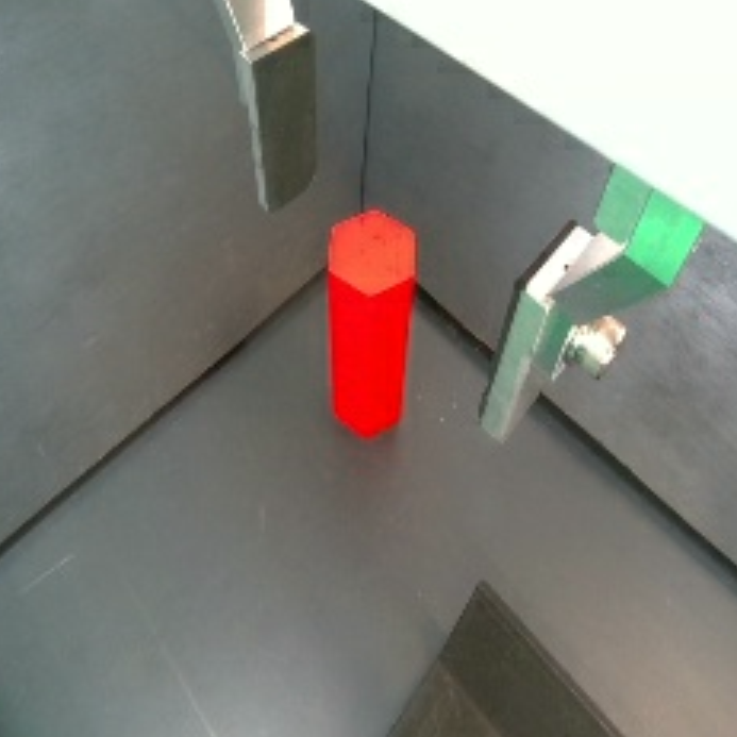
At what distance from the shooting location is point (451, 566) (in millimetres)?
290

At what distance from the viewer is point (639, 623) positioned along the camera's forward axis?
27.8cm

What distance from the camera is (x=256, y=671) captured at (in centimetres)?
25.9

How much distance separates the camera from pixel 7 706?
9.67 inches

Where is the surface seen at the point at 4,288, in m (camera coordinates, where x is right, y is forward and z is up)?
(-0.208, 0.277, 0.034)

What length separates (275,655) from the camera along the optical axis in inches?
10.36

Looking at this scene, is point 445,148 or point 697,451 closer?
point 697,451

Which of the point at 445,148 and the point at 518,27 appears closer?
the point at 518,27

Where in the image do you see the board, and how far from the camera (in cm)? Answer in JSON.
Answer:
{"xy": [515, 700], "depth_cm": 23.9}

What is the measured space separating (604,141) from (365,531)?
24.8 centimetres

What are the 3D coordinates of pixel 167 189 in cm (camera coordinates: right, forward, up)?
(-13.2, 32.4, 8.8)

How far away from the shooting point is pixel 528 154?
348 mm

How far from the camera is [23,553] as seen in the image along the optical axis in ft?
0.931

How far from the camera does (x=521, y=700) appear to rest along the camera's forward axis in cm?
23.8

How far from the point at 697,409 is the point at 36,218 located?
0.396m

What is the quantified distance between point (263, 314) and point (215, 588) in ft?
0.494

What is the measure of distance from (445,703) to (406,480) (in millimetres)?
101

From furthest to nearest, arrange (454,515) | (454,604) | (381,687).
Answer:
1. (454,515)
2. (454,604)
3. (381,687)
